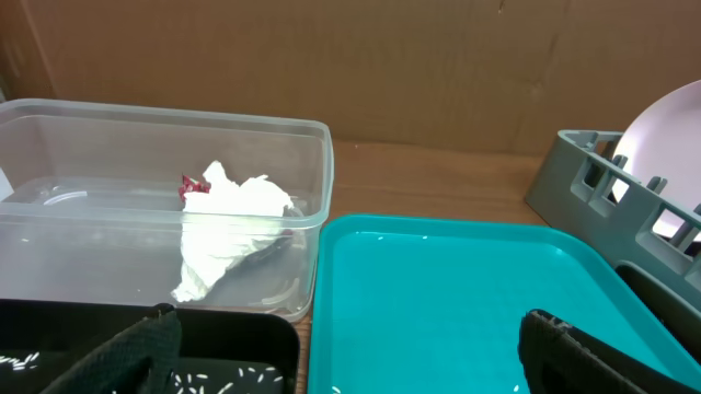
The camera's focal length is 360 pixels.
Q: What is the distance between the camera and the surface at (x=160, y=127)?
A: 36.6cm.
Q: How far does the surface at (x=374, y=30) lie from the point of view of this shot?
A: 52.4cm.
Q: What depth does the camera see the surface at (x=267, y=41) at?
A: 53.4cm.
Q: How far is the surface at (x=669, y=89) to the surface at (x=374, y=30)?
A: 50.0cm.
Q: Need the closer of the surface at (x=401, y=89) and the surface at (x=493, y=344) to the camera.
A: The surface at (x=493, y=344).
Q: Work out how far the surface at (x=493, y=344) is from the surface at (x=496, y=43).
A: 44.4cm.
